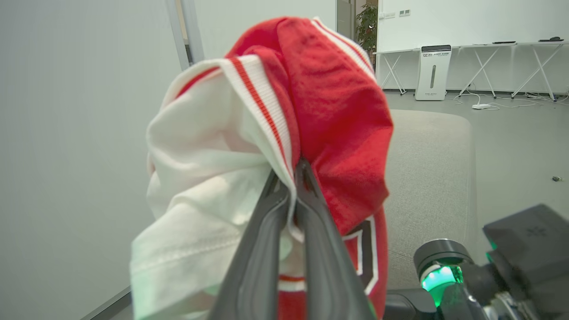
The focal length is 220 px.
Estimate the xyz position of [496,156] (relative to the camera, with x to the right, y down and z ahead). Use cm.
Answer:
(137.0, 2.3, 134.2)

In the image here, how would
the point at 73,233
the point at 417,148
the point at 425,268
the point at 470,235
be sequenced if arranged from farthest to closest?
the point at 417,148 → the point at 73,233 → the point at 470,235 → the point at 425,268

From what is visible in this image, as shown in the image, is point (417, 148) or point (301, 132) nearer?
point (301, 132)

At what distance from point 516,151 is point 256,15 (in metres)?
1.816

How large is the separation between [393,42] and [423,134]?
2863mm

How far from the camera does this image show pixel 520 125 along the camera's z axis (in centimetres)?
172.4

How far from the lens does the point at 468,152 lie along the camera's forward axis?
26.60 inches

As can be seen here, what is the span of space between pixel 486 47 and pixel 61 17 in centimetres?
362.7

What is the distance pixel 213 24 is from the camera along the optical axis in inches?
27.81

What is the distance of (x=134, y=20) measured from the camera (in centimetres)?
53.9

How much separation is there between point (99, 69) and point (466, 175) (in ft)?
3.139

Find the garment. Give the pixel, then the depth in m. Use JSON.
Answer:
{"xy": [329, 110], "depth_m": 0.088}

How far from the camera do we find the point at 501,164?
1248mm

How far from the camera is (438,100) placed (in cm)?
277.6

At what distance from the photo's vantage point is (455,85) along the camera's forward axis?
2.780 m

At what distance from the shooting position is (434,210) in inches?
17.19

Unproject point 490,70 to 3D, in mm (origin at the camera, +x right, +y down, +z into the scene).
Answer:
(2497, -998, 2504)

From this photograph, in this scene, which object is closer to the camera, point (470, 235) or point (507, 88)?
point (470, 235)
